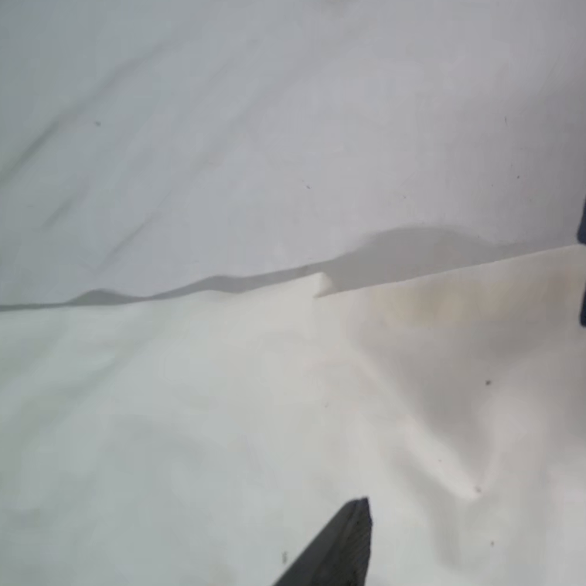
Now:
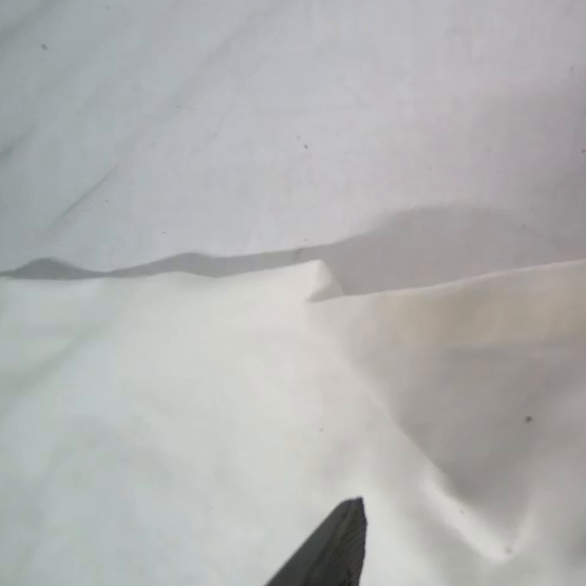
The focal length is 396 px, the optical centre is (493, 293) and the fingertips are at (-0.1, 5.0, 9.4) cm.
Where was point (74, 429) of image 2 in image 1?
[119, 427]
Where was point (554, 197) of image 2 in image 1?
[498, 213]
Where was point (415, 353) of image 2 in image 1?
[398, 335]
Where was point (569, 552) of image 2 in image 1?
[526, 482]
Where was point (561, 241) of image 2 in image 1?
[505, 246]
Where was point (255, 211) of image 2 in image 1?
[269, 239]
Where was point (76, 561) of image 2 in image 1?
[119, 540]
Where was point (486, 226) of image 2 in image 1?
[448, 237]
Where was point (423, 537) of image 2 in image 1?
[411, 485]
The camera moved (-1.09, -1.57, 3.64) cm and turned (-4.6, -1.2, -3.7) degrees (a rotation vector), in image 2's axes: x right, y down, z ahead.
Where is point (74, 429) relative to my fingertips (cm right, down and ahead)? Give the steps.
In image 1: (119, 427)
Lens distortion: small
With the camera's turn undone = (119, 427) rotated by (4.6, 1.2, 3.7) degrees = (135, 367)
Parallax in y = 367 - 429 = -62 px
Pixels from centre = 367 - 293 = 74 px
Depth = (focal length × move down - pixels from centre × move ahead) / parallax = (396 × (-1.57) - 74 × 3.64) / (-62) = (-621.72 - 269.36) / (-62) = -891.08 / (-62) = 14.4 cm
Right of the camera ≈ -15.3 cm
Down from the camera ≈ 4.7 cm
From the fingertips = (right, down, depth) - fingertips = (-15.3, 4.7, 14.4) - (-0.1, 5.0, 9.4) = (-15.2, -0.3, 5.0) cm
Would closing now pinch that exact spot? no
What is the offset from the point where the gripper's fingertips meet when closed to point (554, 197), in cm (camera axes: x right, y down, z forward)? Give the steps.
In image 1: (498, 213)
Lens distortion: small
With the camera's turn undone = (498, 213) rotated by (4.6, 1.2, 3.7) degrees = (513, 180)
Parallax in x = 513 - 554 = -41 px
Pixels from centre = 513 - 493 = 20 px
Depth = (focal length × move right - pixels from centre × move ahead) / parallax = (396 × (-1.09) - 20 × 3.64) / (-41) = (-431.64 - 72.8) / (-41) = -504.44 / (-41) = 12.3 cm
Right of the camera ≈ 1.9 cm
Down from the camera ≈ -2.8 cm
From the fingertips = (right, down, depth) - fingertips = (1.9, -2.8, 12.3) - (-0.1, 5.0, 9.4) = (2.0, -7.8, 2.9) cm
Would closing now pinch that exact spot? no
